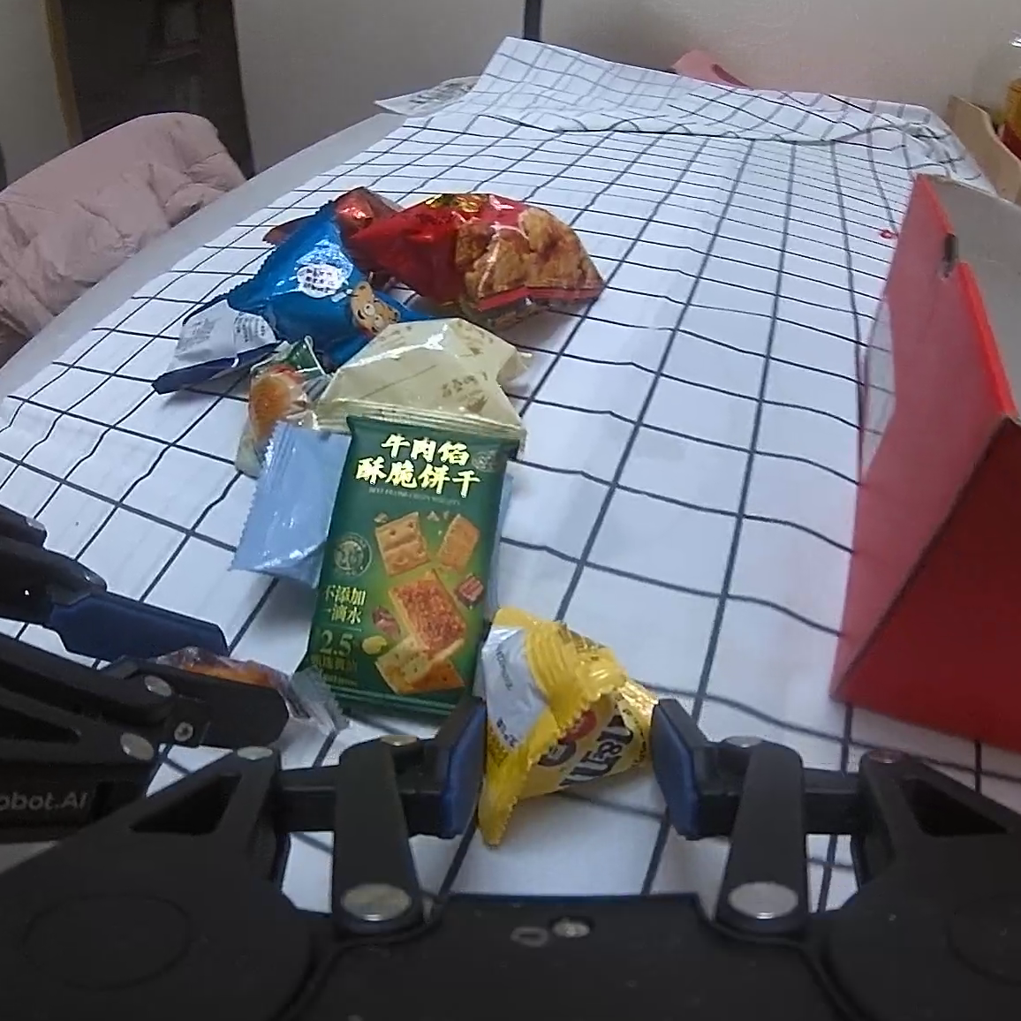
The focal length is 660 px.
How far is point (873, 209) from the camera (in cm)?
49.7
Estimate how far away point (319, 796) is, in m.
0.086
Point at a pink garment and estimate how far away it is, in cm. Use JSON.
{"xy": [64, 226], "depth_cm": 67.6}
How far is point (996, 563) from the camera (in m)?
0.127
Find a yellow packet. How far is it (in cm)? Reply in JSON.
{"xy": [569, 721], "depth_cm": 12.4}
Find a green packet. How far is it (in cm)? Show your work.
Pixel: (397, 625)
Endpoints: (326, 549), (488, 578)
Apparent span = √((488 - 326)² + (578 - 549)²) = 165 px
Real span ≈ 4.8 cm
Distance from the camera = focal length · real span / apparent span = 660 · 4.8 / 165 = 19.2 cm
